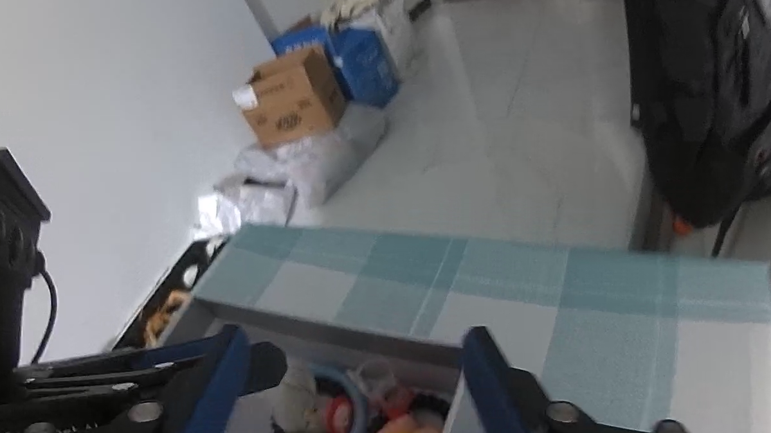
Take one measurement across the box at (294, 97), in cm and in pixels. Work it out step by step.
True size ~ 29.4 cm
Endpoints: (245, 118), (335, 80)
Size in the image = sqrt((335 - 245)**2 + (118 - 80)**2) = 98 px
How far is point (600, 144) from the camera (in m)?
0.85
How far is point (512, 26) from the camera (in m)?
1.54
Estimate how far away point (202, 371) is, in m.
0.09
